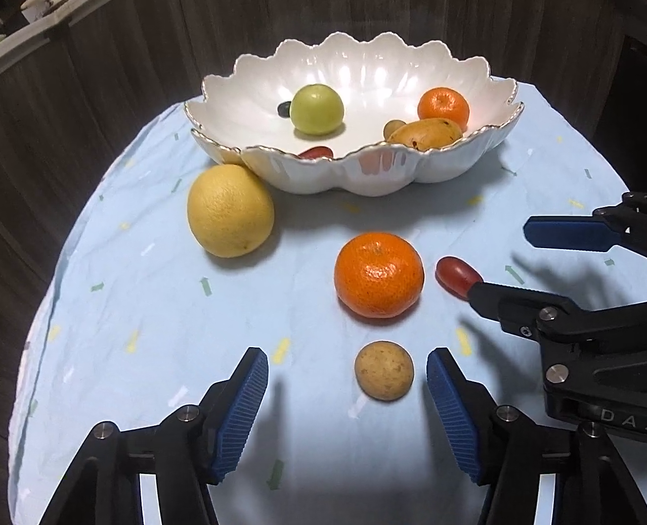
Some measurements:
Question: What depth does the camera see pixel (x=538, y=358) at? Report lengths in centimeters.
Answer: 13 centimeters

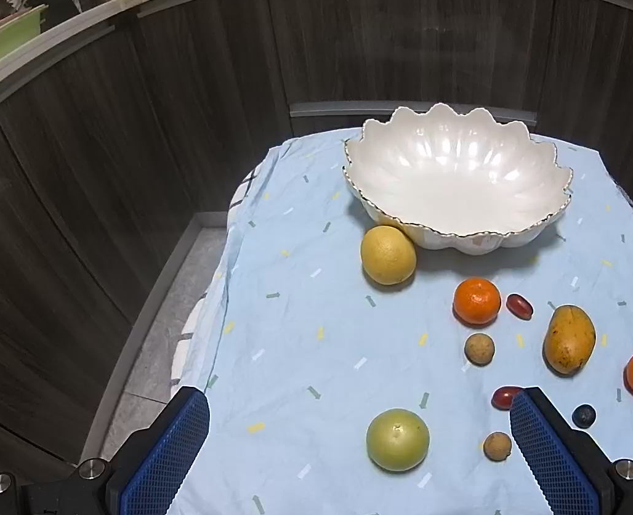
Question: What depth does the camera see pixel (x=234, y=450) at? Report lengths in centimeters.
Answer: 28 centimeters

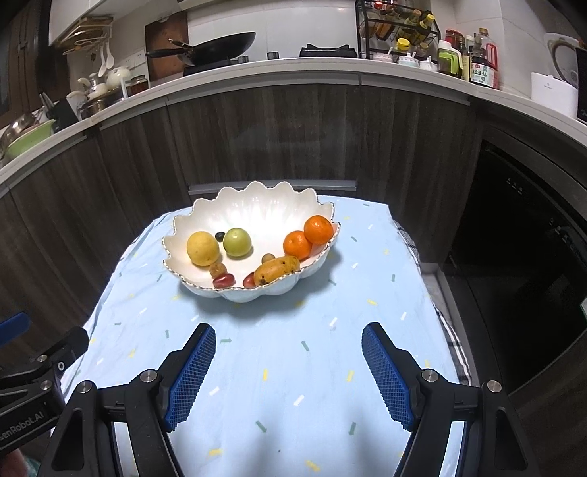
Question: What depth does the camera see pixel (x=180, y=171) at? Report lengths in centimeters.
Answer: 78 centimeters

